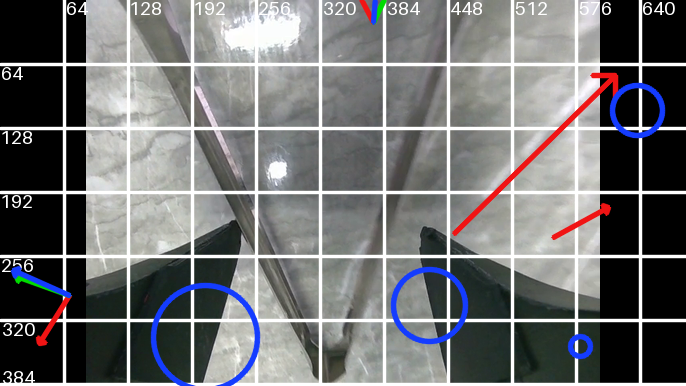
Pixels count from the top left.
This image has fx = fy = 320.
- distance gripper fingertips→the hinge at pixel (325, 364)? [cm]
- 13.0 centimetres
